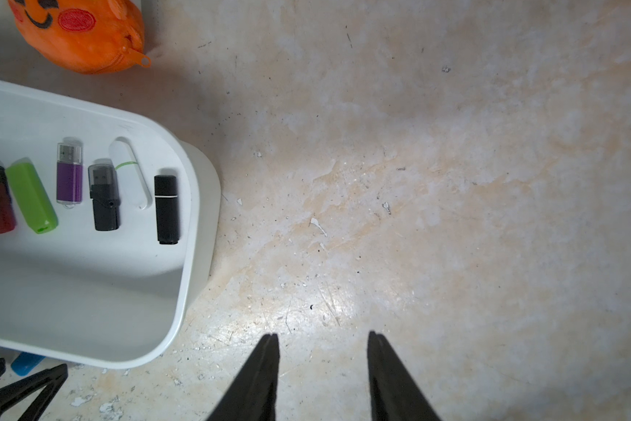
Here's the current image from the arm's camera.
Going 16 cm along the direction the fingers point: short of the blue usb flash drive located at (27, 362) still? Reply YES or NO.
NO
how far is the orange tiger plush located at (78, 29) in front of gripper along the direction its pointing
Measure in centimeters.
13.3
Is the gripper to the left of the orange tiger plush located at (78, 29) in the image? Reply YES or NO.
NO
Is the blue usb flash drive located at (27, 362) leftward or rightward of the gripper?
left
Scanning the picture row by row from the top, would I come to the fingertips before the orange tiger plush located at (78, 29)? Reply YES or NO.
NO
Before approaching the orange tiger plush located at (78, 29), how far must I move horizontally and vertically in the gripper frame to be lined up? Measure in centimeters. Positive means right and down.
[-15.8, -11.6]
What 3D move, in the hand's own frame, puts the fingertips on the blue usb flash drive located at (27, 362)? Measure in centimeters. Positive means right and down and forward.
[-26.5, 13.1, 8.0]
